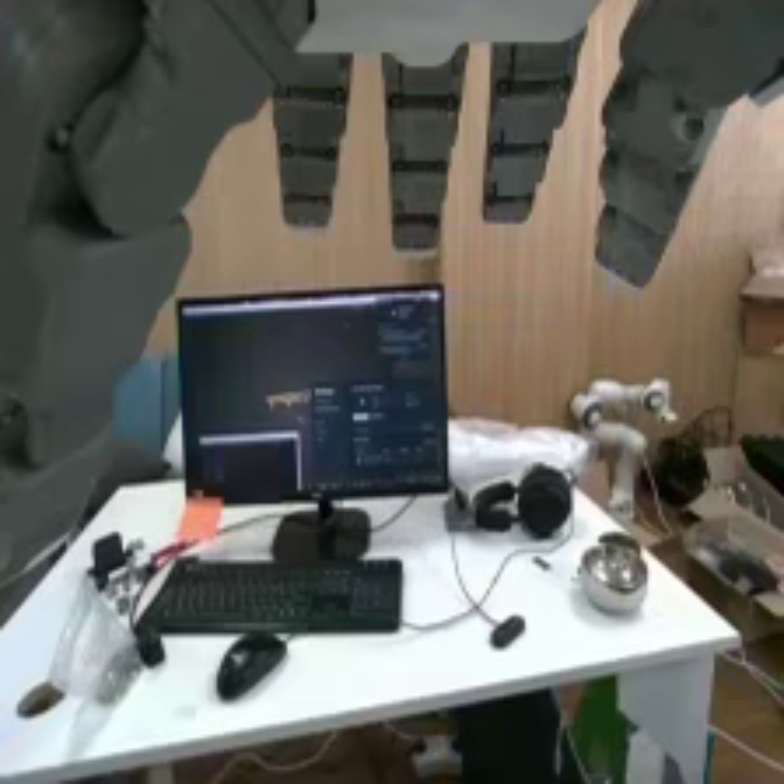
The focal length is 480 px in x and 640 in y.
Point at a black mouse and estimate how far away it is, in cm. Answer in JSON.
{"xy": [257, 656], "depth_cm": 69.5}
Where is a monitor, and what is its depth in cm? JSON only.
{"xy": [323, 397], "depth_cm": 98.9}
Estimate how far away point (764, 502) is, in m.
2.287
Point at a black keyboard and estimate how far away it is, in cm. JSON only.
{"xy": [201, 596], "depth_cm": 85.2}
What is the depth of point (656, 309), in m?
2.943
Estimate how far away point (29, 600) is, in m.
0.880
